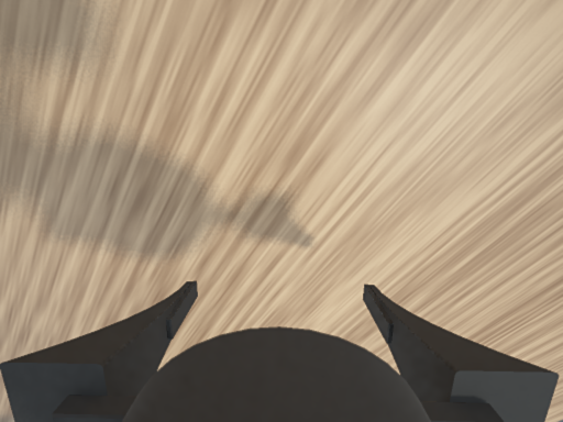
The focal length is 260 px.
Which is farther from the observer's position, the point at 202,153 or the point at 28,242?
the point at 28,242

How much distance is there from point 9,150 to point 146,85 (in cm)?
8.5

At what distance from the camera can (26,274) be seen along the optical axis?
0.586 feet

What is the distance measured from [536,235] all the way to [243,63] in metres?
0.218

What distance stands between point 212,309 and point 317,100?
0.551 feet

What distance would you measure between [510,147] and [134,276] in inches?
9.85

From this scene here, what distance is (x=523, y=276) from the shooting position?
0.196 meters

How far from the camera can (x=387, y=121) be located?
136 millimetres

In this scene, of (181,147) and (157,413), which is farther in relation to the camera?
(181,147)

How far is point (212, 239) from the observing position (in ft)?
0.555

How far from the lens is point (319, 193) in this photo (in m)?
0.155

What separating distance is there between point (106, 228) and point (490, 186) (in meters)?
0.239

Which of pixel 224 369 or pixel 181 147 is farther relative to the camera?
pixel 181 147

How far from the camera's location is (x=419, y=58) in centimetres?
12.2

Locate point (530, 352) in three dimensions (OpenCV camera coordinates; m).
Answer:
(0.239, 0.136, 0.247)

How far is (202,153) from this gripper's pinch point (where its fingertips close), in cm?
8.5

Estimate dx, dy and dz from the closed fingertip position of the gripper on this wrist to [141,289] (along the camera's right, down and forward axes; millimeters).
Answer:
(-103, 16, 52)

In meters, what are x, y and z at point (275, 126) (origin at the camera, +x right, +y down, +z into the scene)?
(-0.003, -0.044, 0.135)

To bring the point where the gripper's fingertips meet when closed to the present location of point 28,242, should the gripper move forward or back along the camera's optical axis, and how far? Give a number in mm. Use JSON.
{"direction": "forward", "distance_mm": 28}

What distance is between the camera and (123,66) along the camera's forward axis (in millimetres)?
119

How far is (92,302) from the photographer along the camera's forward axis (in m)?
0.195

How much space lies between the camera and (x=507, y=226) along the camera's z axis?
172 mm

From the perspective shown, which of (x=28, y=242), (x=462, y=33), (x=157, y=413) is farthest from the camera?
(x=28, y=242)

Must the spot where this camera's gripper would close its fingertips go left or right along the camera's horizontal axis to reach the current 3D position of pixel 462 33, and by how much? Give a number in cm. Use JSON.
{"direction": "right", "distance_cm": 8.3}

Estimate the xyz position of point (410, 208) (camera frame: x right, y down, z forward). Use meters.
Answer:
(0.082, -0.002, 0.163)

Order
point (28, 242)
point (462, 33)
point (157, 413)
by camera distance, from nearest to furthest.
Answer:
point (157, 413) → point (462, 33) → point (28, 242)

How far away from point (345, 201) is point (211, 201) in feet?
0.268
